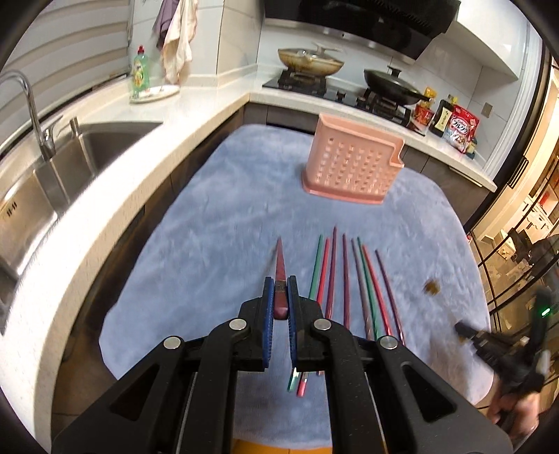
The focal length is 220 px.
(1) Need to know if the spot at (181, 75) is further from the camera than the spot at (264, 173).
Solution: yep
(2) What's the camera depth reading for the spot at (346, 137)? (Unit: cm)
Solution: 32.3cm
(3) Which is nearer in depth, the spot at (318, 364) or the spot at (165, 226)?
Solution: the spot at (318, 364)
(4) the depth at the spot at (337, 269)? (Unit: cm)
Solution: 31.3cm
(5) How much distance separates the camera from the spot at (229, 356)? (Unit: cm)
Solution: 6.2cm
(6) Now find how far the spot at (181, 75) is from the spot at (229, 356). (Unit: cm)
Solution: 96.3cm
